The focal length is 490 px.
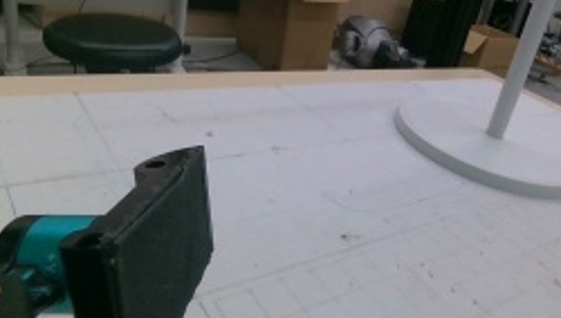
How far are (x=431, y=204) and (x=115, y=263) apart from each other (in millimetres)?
333

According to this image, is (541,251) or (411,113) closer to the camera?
(541,251)

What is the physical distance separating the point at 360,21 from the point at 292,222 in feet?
8.332

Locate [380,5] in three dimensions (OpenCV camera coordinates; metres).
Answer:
(0.670, -1.028, 3.181)

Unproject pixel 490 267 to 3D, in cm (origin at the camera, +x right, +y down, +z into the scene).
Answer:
(13.9, 7.2, 30.8)

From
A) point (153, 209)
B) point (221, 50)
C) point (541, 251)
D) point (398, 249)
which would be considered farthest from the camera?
point (221, 50)

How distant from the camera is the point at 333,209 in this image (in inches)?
13.46

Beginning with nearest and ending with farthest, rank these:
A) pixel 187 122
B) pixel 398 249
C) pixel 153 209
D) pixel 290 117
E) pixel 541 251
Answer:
1. pixel 153 209
2. pixel 398 249
3. pixel 541 251
4. pixel 187 122
5. pixel 290 117

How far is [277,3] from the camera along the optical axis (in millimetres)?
2330

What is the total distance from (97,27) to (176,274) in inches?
51.03

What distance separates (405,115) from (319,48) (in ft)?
6.609

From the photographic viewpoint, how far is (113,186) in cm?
32.9

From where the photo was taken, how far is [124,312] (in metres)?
0.068

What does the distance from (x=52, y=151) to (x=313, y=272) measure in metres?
0.201

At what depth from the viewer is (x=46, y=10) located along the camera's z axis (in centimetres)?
189.7

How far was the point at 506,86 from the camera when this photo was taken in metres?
0.464

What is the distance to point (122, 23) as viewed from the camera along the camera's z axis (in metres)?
1.317

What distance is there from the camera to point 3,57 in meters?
1.919

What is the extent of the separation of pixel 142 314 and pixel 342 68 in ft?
8.755

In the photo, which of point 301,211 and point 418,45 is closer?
point 301,211

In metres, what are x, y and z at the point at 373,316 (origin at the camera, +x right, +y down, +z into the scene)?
(0.050, 0.085, 0.257)

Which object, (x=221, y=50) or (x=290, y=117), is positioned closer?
(x=290, y=117)

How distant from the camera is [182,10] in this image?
201.0 centimetres
